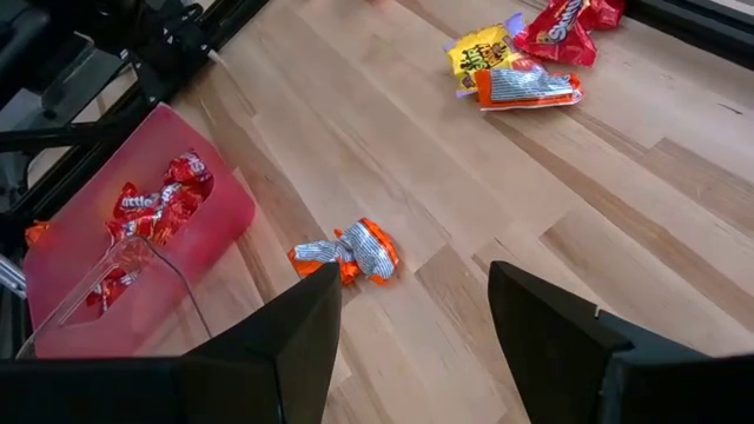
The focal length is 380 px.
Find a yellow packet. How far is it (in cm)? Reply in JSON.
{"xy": [483, 51], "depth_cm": 34.9}
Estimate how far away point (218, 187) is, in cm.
36.3
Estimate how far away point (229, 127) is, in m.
0.489
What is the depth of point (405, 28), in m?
0.419
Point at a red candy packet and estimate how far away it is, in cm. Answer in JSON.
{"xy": [554, 39], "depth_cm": 31.5}
